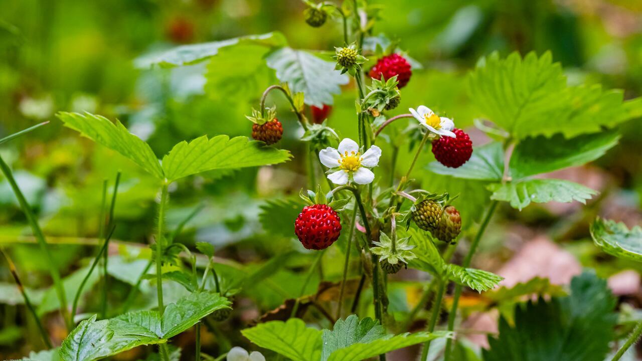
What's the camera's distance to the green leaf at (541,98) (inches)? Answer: about 11.7 inches
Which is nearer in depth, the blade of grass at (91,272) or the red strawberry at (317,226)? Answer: the red strawberry
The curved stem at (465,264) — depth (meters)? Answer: about 0.270 meters
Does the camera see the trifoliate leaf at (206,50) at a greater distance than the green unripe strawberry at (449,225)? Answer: yes
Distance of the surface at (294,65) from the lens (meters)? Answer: about 0.285 meters
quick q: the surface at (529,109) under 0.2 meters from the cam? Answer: no
